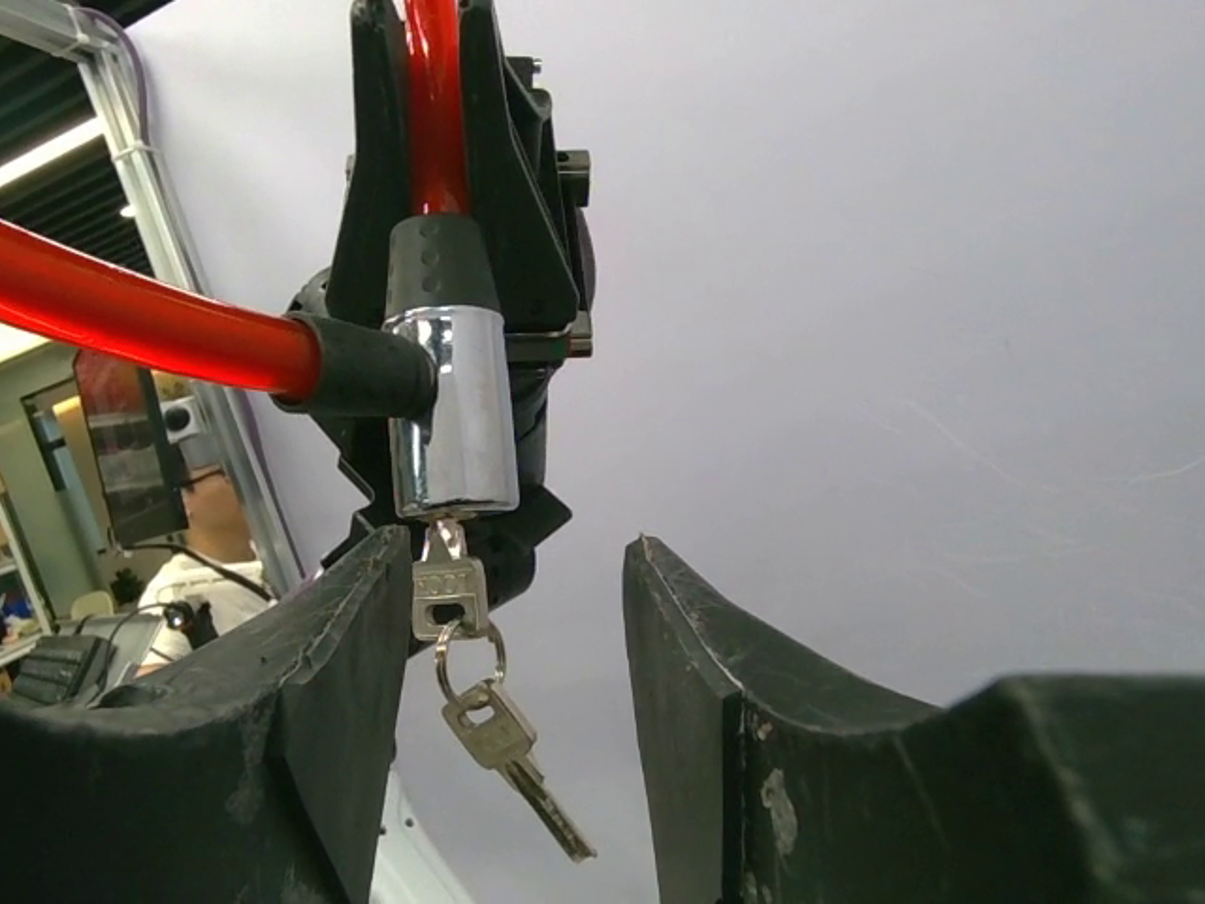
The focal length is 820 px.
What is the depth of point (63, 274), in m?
0.102
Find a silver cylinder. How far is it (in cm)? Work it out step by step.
Pixel: (454, 460)
Edges: (441, 308), (458, 516)
Span in pixels = √((458 - 441)² + (516 - 308)²) = 209 px
Physical span ≈ 4.1 cm
Depth = focal length · physical span / span in pixels = 820 · 4.1 / 209 = 16.1 cm
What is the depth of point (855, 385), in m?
0.621
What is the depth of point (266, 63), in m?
0.698
